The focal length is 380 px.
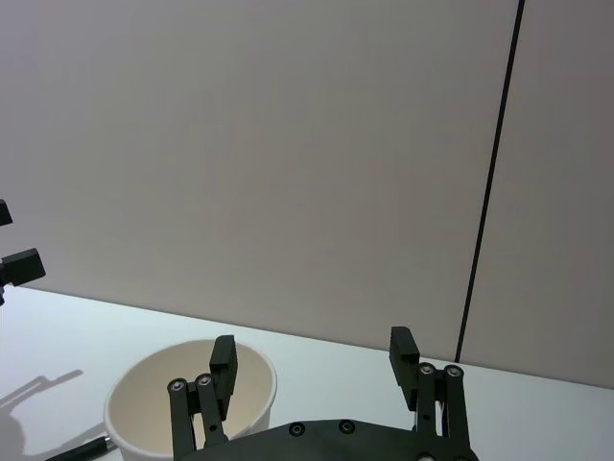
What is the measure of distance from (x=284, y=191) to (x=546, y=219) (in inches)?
9.67

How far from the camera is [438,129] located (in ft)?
1.089

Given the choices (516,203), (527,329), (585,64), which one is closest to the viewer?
(585,64)

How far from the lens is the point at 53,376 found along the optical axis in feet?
1.375

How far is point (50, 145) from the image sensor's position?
453mm

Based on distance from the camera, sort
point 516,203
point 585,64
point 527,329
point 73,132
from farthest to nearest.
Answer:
point 73,132
point 527,329
point 516,203
point 585,64

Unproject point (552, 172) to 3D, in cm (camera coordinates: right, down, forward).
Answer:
(21.0, -5.0, 31.8)

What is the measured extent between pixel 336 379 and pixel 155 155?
315 mm

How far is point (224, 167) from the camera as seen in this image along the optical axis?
1.328 ft

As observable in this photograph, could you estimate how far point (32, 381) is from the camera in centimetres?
41.5

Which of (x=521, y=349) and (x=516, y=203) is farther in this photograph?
(x=521, y=349)

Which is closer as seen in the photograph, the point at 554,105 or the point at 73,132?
the point at 554,105

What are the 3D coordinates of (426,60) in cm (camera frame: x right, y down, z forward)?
(10.2, -14.3, 31.6)

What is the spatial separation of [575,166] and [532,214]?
0.165 ft

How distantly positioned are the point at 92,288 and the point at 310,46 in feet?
1.413

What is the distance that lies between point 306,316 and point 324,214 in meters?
0.130

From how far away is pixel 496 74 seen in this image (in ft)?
1.000

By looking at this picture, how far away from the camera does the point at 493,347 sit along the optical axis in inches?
15.40

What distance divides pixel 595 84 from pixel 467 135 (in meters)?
0.096

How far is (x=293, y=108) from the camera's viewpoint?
1.186 ft

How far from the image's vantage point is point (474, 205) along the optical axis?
346 millimetres

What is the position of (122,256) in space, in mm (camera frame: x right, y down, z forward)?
(-237, 34, 488)

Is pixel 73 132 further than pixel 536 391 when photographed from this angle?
Yes
